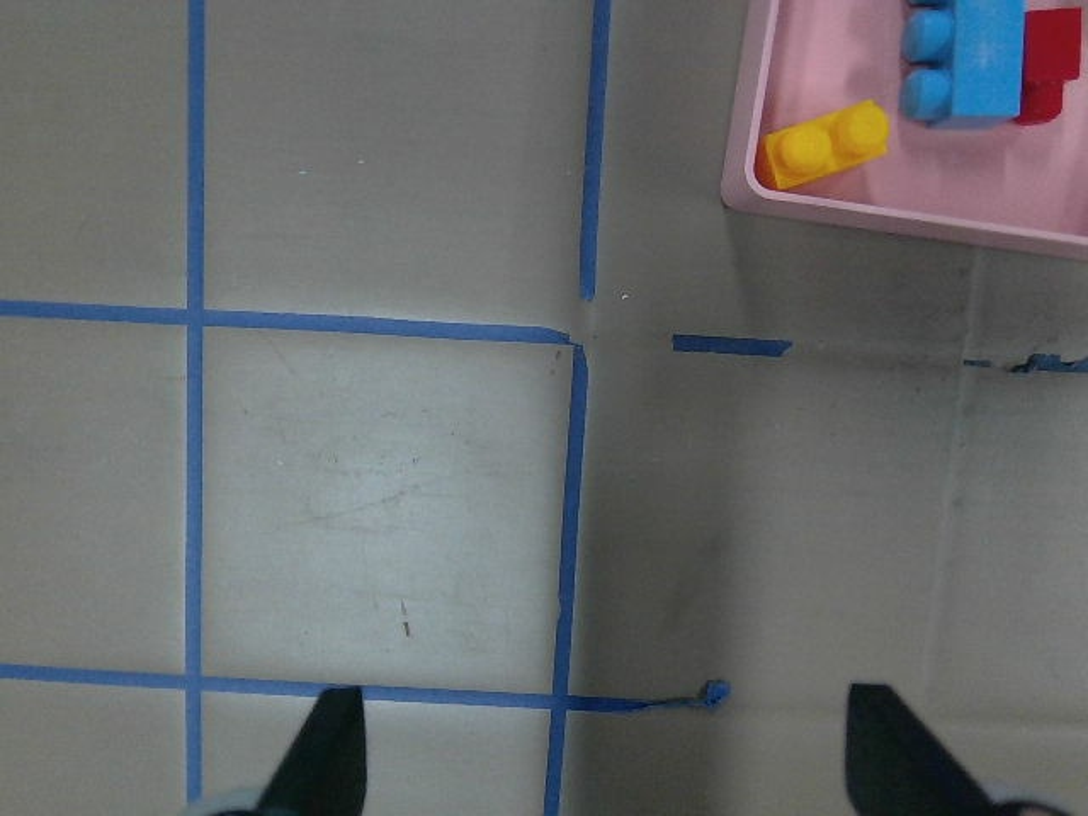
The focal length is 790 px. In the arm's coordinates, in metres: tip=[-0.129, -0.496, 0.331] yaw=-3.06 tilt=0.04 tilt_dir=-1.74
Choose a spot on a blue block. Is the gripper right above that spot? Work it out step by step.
Blue block: pixel (964, 43)
Going straight down, the gripper lands at: (567, 460)
Gap right in the picture ≈ 0.222 m
Gap up in the picture ≈ 0.235 m
Picture right, in the arm's axes = (cos(yaw), sin(yaw)) = (cos(-3.06), sin(-3.06)) = (-0.997, -0.082)
Picture up, in the arm's axes = (-sin(yaw), cos(yaw)) = (0.082, -0.997)
Move = gap right × picture right + gap up × picture up = 0.222 × (-0.997, -0.082) + 0.235 × (0.082, -0.997) = (-0.202, -0.252) m
Target = tip + move = (-0.129, -0.496) + (-0.202, -0.252) = (-0.331, -0.748) m
Distance to move = √((-0.202)² + (-0.252)²) = 0.323 m
Lined up (within 0.02 m)? 0.323 ≥ 0.02, so no
